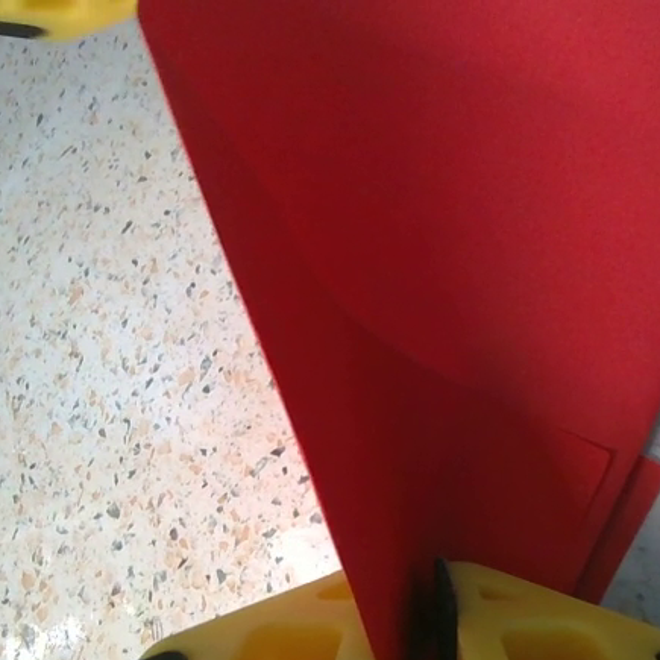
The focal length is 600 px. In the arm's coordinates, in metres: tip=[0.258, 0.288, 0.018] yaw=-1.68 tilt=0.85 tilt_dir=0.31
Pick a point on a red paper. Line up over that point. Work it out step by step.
Red paper: pixel (483, 205)
Where the gripper would land: (417, 590)
Error right in the picture ≈ 0.013 m
Error up in the picture ≈ 0.066 m
Picture right, in the arm's axes = (cos(yaw), sin(yaw)) = (cos(-1.68), sin(-1.68)) = (-0.109, -0.994)
Picture up, in the arm's axes = (-sin(yaw), cos(yaw)) = (0.994, -0.109)
Move = error right · picture right + error up · picture up = 0.013 · (-0.109, -0.994) + 0.066 · (0.994, -0.109) = (0.064, -0.020) m
Goal = tip + move = (0.258, 0.288) + (0.064, -0.020) = (0.322, 0.268) m
Length of the move = √(0.064² + (-0.020)²) = 0.067 m
Already lined up (within 0.02 m)? 0.067 ≥ 0.02, so no
